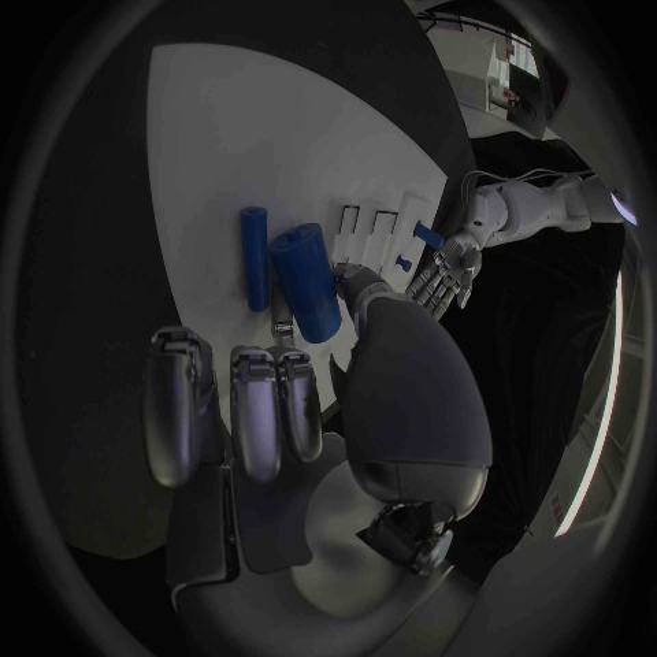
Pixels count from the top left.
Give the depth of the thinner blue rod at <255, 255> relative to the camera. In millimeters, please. 93
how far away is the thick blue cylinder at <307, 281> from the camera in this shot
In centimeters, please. 10.6
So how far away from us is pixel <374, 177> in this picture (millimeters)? 141
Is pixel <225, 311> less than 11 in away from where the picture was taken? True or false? True.
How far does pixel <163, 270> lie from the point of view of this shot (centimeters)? 7.1
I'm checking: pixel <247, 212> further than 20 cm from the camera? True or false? False.
